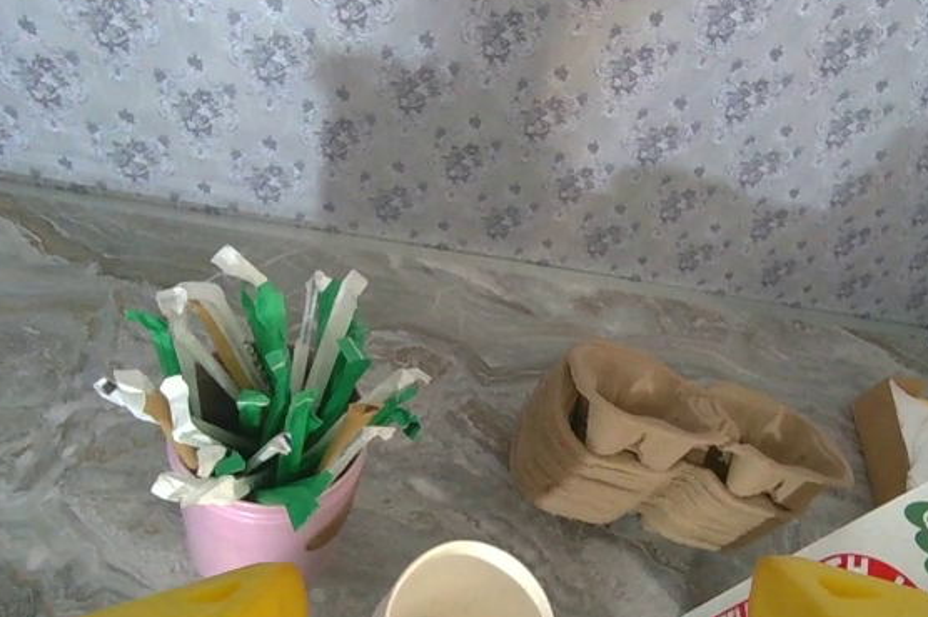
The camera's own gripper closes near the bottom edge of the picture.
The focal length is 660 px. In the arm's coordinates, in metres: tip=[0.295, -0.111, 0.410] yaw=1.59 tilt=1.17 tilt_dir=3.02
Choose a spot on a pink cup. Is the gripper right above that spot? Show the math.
Pink cup: at (231, 536)
Where the gripper would land: below the image
Error right in the image ≈ -0.074 m
Error up in the image ≈ 0.114 m
Image right, in the arm's axes = (cos(yaw), sin(yaw)) = (cos(1.59), sin(1.59)) = (-0.019, 1.000)
Image up, in the arm's axes = (-sin(yaw), cos(yaw)) = (-1.000, -0.019)
Move = error right × image right + error up × image up = -0.074 × (-0.019, 1.000) + 0.114 × (-1.000, -0.019) = (-0.113, -0.076) m
Goal = tip + move = (0.295, -0.111) + (-0.113, -0.076) = (0.182, -0.187) m
Length of the move = √((-0.113)² + (-0.076)²) = 0.136 m
Lined up (within 0.02 m)? 0.136 ≥ 0.02, so no
